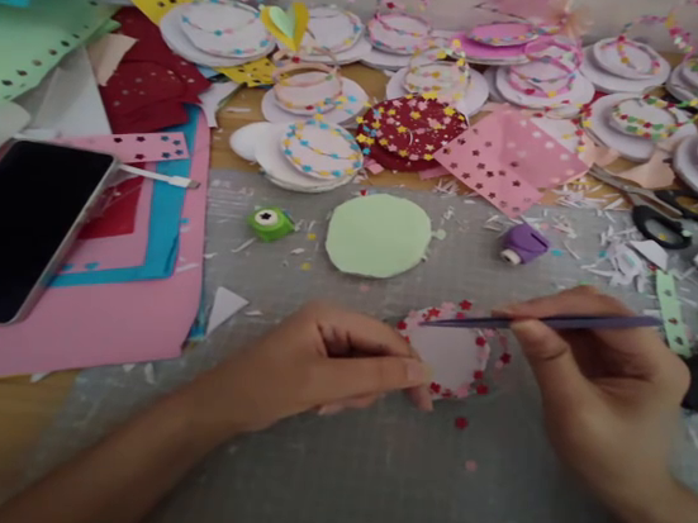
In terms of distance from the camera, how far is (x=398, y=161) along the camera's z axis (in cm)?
31.8

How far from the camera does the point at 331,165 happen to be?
0.988ft

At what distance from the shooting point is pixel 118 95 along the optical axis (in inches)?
13.53

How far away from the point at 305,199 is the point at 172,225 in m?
0.103

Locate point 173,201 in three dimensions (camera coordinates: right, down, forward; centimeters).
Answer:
(-13.9, -6.6, 33.3)

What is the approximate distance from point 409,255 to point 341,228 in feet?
0.185

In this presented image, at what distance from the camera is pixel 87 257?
1.067ft

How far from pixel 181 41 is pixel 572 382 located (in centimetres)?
45.2

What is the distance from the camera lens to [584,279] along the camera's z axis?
0.289 meters

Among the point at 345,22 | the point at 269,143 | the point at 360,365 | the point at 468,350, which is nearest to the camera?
the point at 360,365

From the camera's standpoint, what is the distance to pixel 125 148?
1.090 ft

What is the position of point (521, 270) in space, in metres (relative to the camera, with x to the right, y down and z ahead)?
(0.129, 0.009, 0.296)

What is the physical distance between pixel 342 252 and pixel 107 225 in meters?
0.186

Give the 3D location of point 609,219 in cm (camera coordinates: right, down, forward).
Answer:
(20.8, -4.3, 29.9)

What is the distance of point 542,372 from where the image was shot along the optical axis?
189mm

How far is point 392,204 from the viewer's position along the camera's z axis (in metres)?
0.306

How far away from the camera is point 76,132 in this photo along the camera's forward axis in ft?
1.084

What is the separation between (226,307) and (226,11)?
34.7cm

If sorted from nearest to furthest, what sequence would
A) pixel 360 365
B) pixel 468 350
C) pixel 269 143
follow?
pixel 360 365
pixel 468 350
pixel 269 143

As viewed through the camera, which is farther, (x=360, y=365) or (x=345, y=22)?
(x=345, y=22)

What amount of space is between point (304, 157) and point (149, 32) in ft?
0.782

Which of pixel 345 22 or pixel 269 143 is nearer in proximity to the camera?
pixel 269 143
